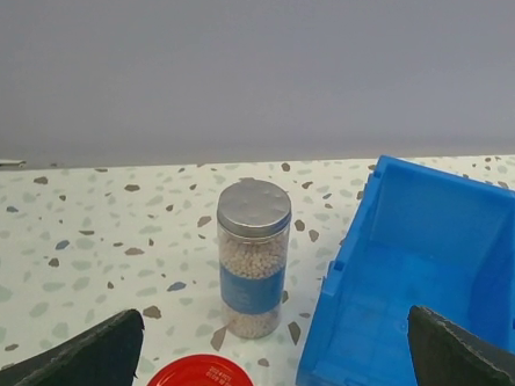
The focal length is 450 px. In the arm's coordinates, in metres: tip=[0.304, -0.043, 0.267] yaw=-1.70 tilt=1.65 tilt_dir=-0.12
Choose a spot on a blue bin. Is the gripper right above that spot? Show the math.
Blue bin: at (436, 238)
Where the gripper would land: below the image
Error right in the image ≈ 0.179 m
Error up in the image ≈ 0.278 m
Image right, in the arm's axes = (cos(yaw), sin(yaw)) = (cos(-1.70), sin(-1.70)) = (-0.129, -0.992)
Image up, in the arm's axes = (-sin(yaw), cos(yaw)) = (0.992, -0.129)
Move = error right · image right + error up · image up = 0.179 · (-0.129, -0.992) + 0.278 · (0.992, -0.129) = (0.253, -0.213) m
Target = tip + move = (0.304, -0.043) + (0.253, -0.213) = (0.557, -0.256) m
Length of the move = √(0.253² + (-0.213)²) = 0.331 m
Lined up (within 0.02 m)? 0.331 ≥ 0.02, so no
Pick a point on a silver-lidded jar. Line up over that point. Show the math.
Silver-lidded jar: at (253, 215)
Where the gripper would land: below the image
Error right in the image ≈ -0.019 m
Error up in the image ≈ 0.171 m
Image right, in the arm's axes = (cos(yaw), sin(yaw)) = (cos(-1.70), sin(-1.70)) = (-0.129, -0.992)
Image up, in the arm's axes = (-sin(yaw), cos(yaw)) = (0.992, -0.129)
Move = error right · image right + error up · image up = -0.019 · (-0.129, -0.992) + 0.171 · (0.992, -0.129) = (0.172, -0.003) m
Target = tip + move = (0.304, -0.043) + (0.172, -0.003) = (0.476, -0.046) m
Length of the move = √(0.172² + (-0.003)²) = 0.172 m
Lined up already (within 0.02 m)? 0.172 ≥ 0.02, so no
